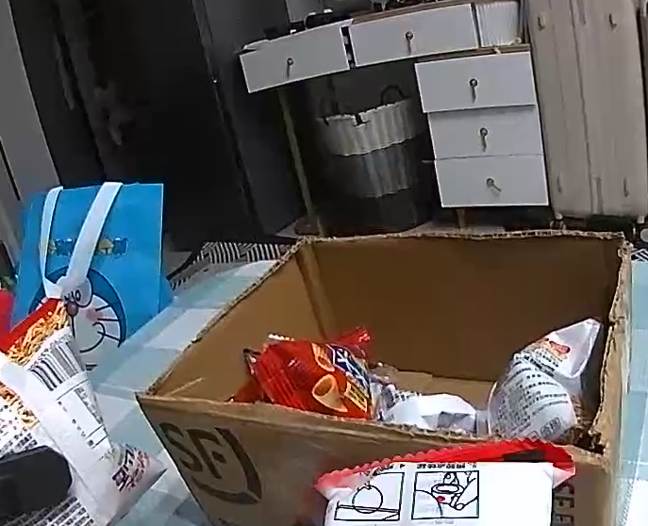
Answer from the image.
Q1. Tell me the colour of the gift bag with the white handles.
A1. The bag is blue.

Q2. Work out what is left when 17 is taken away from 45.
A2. 28

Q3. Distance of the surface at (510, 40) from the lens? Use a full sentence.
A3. The range from the camera to the surface at (510, 40) is 5.4 feet.

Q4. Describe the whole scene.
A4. An open cardboard box holding several packets sits on a checked tablecloth, with more packets and a cartoon bag nearby. Behind it are a white unit with drawers, a woven basket and a dark cabinet or door.

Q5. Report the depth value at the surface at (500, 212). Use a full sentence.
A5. The camera is separated from the surface at (500, 212) by 6.2 feet.

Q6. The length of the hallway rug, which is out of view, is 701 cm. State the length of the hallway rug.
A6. The hallway rug is 701 cm long.

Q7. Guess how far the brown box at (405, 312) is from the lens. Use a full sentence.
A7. The camera's distance to the brown box at (405, 312) comes out to 1.2 feet.

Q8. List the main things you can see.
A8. Cardboard box, snack packets, paper bag, checked tablecloth, drawers, woven basket

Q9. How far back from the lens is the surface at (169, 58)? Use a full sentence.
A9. Relative to the camera, the surface at (169, 58) sits at a depth of 7.1 feet.

